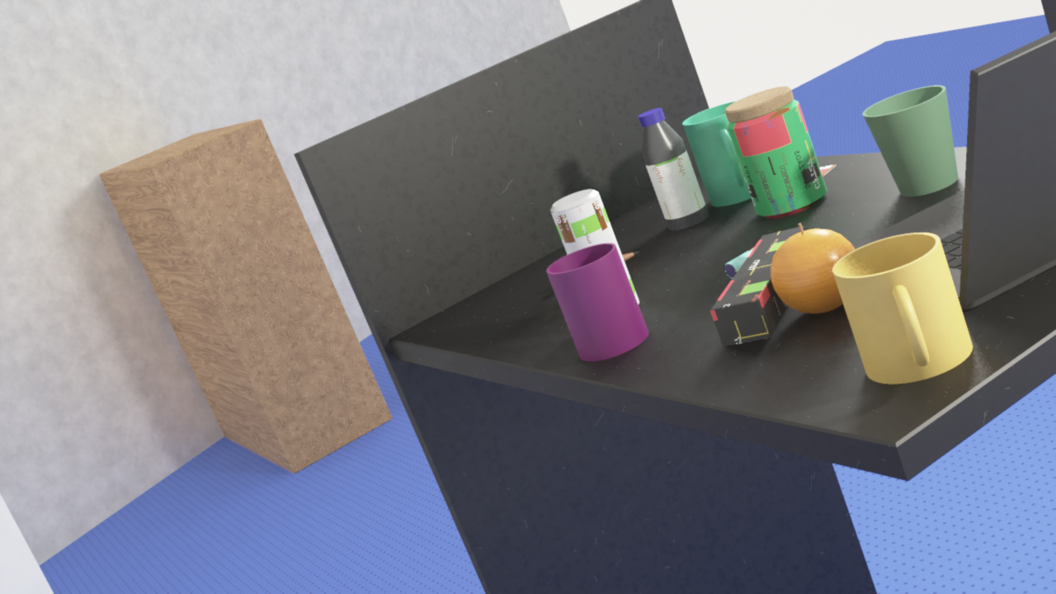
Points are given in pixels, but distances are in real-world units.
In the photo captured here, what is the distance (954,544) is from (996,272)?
4.720 feet

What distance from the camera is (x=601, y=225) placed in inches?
52.12

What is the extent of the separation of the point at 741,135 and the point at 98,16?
12.088 feet

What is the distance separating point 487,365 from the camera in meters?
1.396

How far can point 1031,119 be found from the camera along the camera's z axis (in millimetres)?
933

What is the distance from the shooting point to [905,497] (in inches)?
99.91

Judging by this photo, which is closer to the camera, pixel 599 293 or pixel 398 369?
pixel 599 293

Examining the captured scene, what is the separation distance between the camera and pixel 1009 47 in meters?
5.969

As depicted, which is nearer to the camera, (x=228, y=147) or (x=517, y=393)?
(x=517, y=393)

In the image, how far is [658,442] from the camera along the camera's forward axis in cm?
184.0

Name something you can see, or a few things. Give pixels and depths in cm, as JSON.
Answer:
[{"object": "cup", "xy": [915, 139], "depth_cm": 133.2}, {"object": "mug", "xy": [903, 308], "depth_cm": 89.5}]

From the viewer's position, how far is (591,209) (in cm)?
131.7

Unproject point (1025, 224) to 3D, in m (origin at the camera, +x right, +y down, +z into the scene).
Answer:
(0.385, -0.056, 0.998)

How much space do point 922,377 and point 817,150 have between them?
4.696 meters

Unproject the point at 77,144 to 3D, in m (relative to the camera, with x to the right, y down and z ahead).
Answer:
(-1.559, -0.526, 4.458)

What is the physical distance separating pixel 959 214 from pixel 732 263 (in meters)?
0.228

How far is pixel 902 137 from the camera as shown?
1334mm

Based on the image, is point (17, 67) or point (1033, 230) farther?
point (17, 67)
